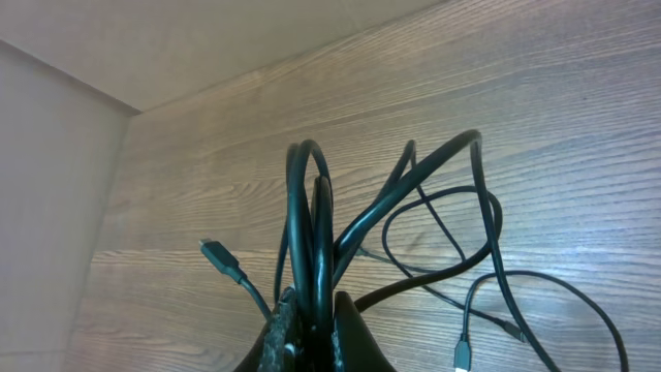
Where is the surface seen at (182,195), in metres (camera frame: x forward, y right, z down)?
(0.713, -0.310, 0.025)

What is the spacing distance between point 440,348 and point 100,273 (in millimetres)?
787

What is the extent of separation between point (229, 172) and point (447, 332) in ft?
1.54

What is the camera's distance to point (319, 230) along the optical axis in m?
0.09

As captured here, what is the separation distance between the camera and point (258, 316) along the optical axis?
0.52 metres

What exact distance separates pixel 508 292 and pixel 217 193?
1.692 ft

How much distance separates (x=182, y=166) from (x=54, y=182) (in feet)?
1.10

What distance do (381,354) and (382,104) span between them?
488mm

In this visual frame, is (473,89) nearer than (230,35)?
Yes

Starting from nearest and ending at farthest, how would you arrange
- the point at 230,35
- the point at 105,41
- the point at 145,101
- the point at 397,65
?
the point at 397,65, the point at 230,35, the point at 105,41, the point at 145,101

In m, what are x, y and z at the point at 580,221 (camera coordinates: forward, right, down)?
(0.345, 0.263, 0.039)

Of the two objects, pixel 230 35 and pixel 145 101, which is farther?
pixel 145 101

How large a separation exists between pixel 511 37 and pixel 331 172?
1.016 feet

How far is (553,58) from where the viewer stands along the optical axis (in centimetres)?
40.7

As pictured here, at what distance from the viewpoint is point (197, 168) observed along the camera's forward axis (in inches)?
28.03

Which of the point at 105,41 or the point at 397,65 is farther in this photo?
the point at 105,41

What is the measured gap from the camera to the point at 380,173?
48.3 cm

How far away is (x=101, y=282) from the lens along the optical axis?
77.8 centimetres

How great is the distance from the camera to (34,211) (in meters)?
0.76

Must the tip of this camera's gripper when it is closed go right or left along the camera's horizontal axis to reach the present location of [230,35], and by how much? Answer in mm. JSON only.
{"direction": "left", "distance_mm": 180}

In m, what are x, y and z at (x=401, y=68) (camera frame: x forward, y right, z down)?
(0.519, 0.114, -0.179)

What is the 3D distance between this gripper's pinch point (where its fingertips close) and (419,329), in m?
0.35

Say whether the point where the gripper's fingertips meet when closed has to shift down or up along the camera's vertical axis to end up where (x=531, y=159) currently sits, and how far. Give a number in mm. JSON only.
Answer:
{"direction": "up", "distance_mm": 63}

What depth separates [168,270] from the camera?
664 millimetres

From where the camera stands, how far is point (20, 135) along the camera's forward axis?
29.51 inches

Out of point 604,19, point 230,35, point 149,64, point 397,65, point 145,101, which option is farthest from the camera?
point 145,101

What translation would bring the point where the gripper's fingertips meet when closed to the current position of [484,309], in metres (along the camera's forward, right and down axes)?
(0.271, 0.173, 0.103)
